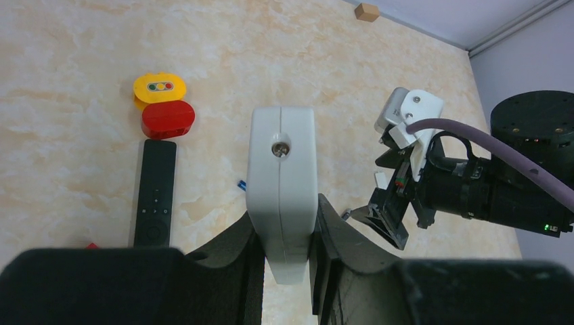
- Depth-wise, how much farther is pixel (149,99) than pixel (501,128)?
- ~0.149 meters.
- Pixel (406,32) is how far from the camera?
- ~0.738 meters.
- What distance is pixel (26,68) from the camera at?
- ~0.336 meters.
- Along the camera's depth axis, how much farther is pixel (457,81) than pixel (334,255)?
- ~0.716 meters.
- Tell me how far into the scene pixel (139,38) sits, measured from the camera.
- ~0.408 meters.
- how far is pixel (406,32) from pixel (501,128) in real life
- ~0.623 meters.
